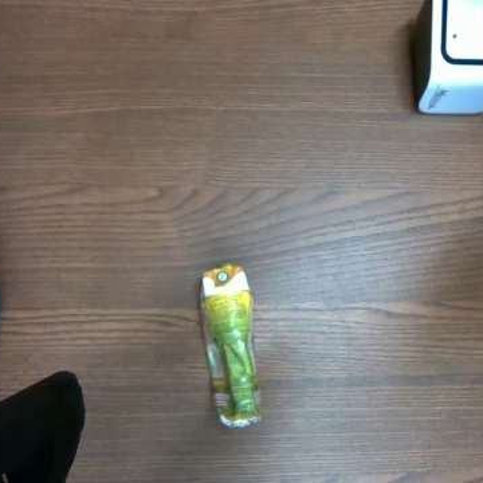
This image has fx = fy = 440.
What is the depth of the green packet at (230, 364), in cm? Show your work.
Actual span ≈ 13.8 cm
Opposite edges: (223, 266), (236, 426)
Apparent span = √((236 − 223)² + (426 − 266)²) = 161 px
Distance from the camera = focal length × actual span / apparent span = 440 × 13.8 / 161 = 37.7 cm
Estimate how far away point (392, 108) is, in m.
0.497
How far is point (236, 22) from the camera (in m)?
0.493
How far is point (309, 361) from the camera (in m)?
0.431
